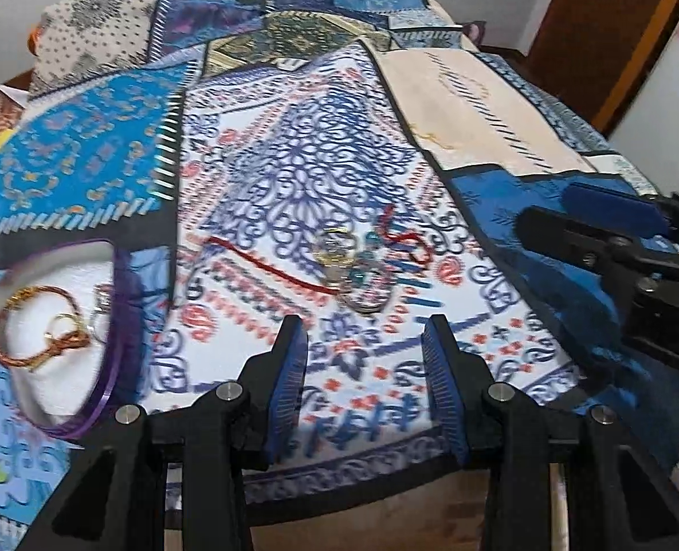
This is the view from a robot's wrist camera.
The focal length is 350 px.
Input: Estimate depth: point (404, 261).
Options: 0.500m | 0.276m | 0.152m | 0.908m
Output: 0.152m
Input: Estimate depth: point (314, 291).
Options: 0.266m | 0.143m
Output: 0.143m
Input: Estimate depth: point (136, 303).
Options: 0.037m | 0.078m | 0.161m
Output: 0.161m
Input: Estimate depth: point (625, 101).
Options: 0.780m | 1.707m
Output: 0.780m
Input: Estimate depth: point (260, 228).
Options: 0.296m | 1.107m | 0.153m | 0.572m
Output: 0.153m
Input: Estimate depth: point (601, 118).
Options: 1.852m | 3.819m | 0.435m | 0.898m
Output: 0.898m
